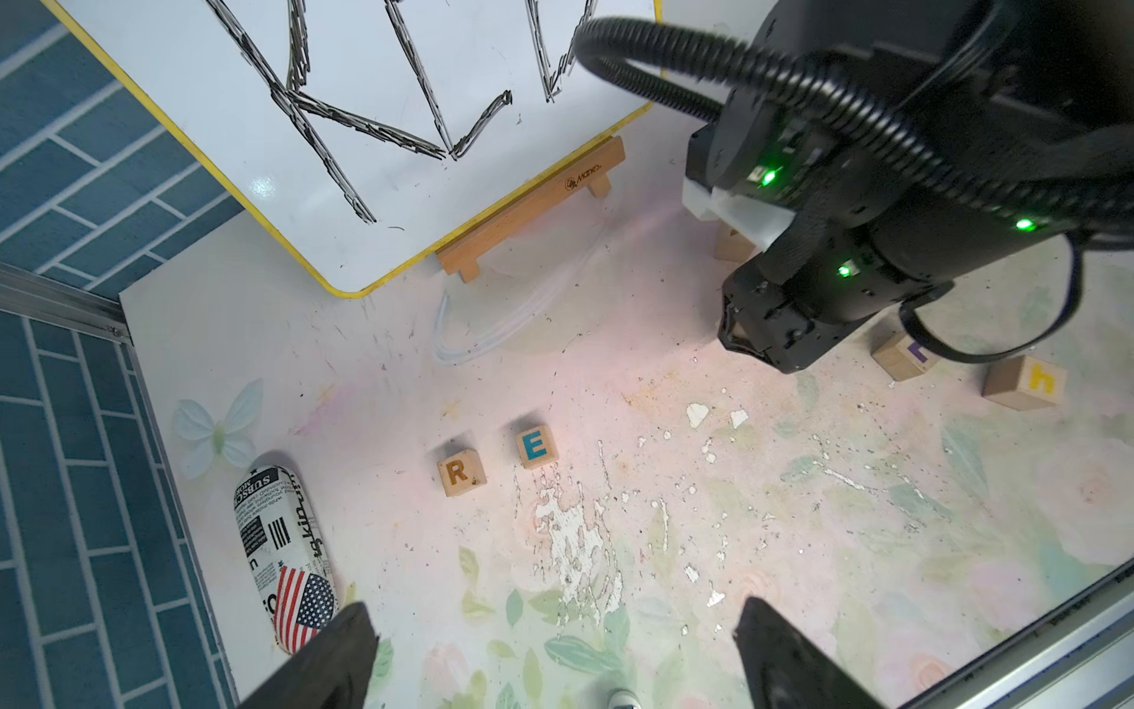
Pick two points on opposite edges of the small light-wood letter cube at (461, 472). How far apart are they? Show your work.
Real span ≈ 3.6 cm
Edges: (441, 480), (482, 465)
Span in pixels = √((482 − 441)² + (480 − 465)²) = 44 px
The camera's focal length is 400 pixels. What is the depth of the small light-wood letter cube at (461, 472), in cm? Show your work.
Distance = focal length × real span / span in pixels = 400 × 3.6 / 44 = 32.7 cm
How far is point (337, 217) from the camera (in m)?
0.315
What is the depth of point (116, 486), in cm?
41.3
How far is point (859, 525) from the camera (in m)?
0.321
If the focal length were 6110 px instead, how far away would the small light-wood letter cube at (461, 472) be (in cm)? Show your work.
Distance = focal length × real span / span in pixels = 6110 × 3.6 / 44 = 499.9 cm
